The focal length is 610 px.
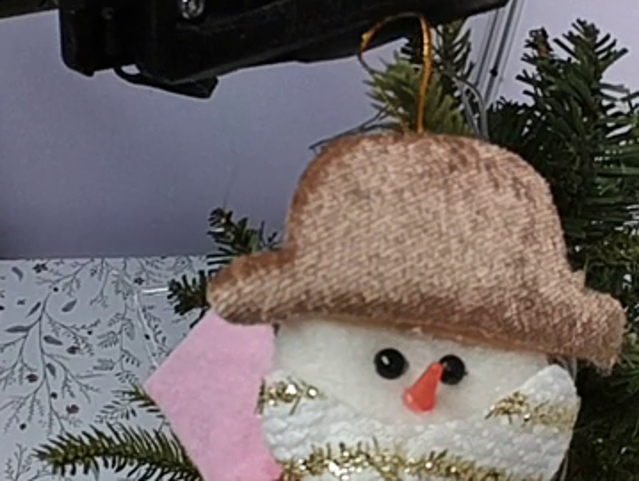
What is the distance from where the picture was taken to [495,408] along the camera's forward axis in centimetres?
8.5

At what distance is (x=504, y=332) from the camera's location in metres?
0.088

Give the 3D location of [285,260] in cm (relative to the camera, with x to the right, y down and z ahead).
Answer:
(-0.5, 0.3, 8.7)

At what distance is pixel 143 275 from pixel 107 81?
23.5 cm

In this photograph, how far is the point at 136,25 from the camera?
15.2 centimetres

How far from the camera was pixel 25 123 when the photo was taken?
2.188 ft

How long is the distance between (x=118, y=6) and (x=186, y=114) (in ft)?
1.995

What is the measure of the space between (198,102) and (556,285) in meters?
0.696

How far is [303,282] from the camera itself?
3.39 inches

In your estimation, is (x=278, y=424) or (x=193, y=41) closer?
(x=278, y=424)

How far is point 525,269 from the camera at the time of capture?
3.46 inches

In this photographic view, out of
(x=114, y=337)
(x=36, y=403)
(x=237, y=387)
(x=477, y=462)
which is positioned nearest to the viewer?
(x=477, y=462)

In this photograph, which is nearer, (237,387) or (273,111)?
(237,387)

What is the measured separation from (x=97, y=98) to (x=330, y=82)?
0.300 m

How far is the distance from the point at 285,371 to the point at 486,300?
0.103ft

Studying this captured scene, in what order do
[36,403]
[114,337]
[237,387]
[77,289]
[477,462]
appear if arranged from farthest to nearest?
[77,289] → [114,337] → [36,403] → [237,387] → [477,462]

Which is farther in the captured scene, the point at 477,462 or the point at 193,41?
the point at 193,41

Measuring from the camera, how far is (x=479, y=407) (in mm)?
87

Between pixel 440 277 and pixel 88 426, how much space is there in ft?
1.599

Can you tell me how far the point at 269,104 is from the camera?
769 millimetres

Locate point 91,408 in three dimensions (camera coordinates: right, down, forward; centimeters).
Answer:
(-20.7, 15.1, 51.0)

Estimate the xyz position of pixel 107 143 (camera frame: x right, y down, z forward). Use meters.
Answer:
(-0.263, -0.119, 0.718)

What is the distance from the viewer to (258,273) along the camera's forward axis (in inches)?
3.42
